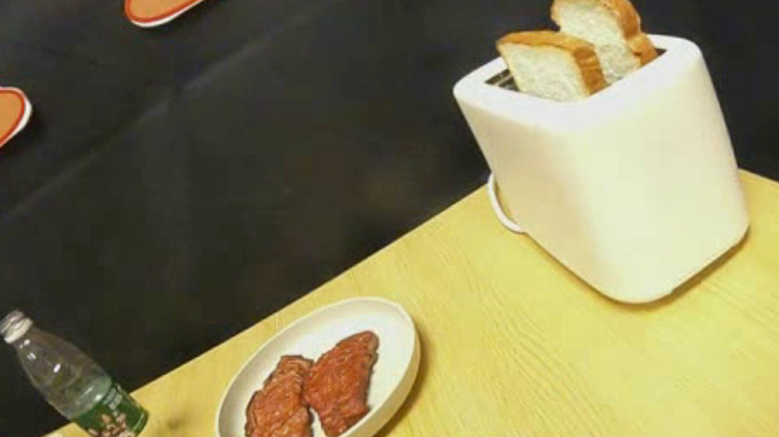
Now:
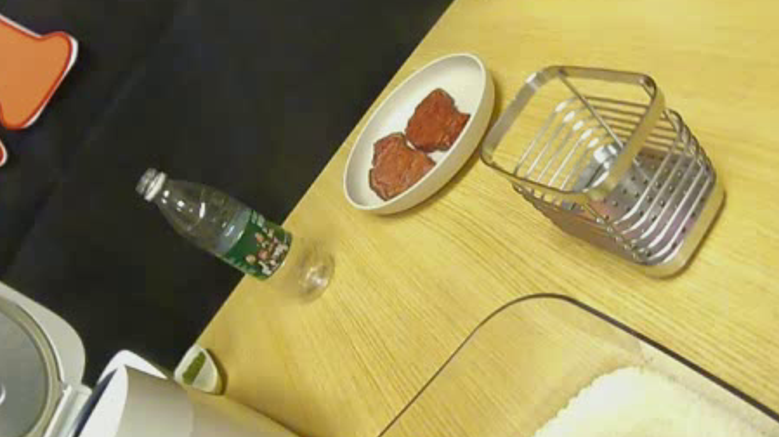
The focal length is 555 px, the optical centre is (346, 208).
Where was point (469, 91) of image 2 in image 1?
[394, 361]
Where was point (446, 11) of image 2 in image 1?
[448, 209]
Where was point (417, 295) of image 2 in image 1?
out of view
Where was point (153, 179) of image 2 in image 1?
[16, 324]
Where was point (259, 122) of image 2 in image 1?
[193, 251]
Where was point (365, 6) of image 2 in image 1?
[362, 161]
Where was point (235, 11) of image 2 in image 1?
[208, 125]
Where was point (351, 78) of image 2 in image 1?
[313, 237]
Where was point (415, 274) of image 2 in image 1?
out of view
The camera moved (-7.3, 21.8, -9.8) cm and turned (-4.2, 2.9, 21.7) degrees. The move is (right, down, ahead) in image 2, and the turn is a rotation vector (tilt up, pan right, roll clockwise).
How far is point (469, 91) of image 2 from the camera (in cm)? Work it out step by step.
Same point in image 1: (394, 361)
Lens distortion: too large to triangulate
Depth ≈ 54.5 cm
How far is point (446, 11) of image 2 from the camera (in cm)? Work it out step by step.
Same point in image 1: (448, 209)
Lens distortion: too large to triangulate
Depth ≈ 74.2 cm
